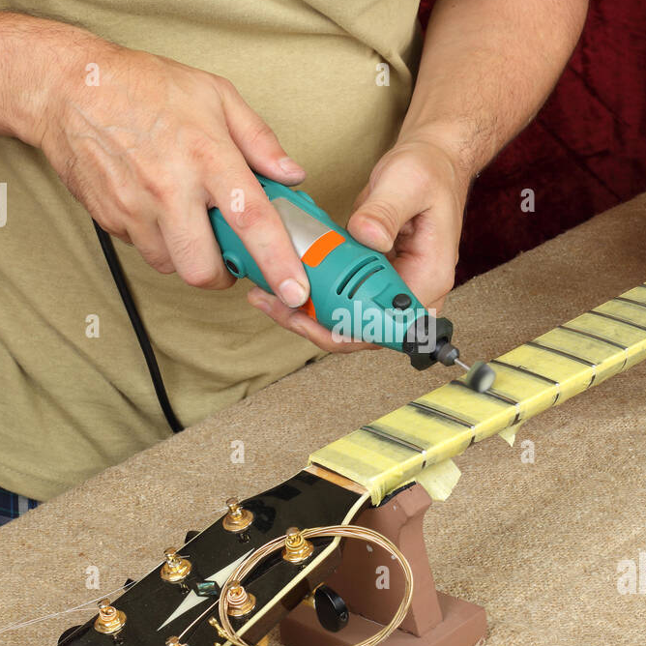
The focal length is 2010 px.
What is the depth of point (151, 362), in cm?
129.0
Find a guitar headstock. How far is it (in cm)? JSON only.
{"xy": [186, 608], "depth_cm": 95.2}
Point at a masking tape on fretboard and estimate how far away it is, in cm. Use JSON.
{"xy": [622, 336], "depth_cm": 113.0}
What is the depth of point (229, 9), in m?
1.20
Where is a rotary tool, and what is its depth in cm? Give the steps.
Pixel: (350, 285)
Edges: (209, 210), (491, 384)
Span in the image = √((491 − 209)² + (384 − 210)²) = 331 px
Real span ≈ 17.1 cm
Distance from the camera = focal length × real span / span in the image = 2010 × 17.1 / 331 = 103.8 cm
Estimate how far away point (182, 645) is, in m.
0.93
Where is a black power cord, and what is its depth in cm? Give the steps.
Pixel: (139, 328)
Edges: (94, 220), (177, 431)
Span in the image = √((177 − 94)² + (431 − 220)²) = 227 px
Real span ≈ 14.4 cm
Distance from the camera = focal length × real span / span in the image = 2010 × 14.4 / 227 = 127.5 cm
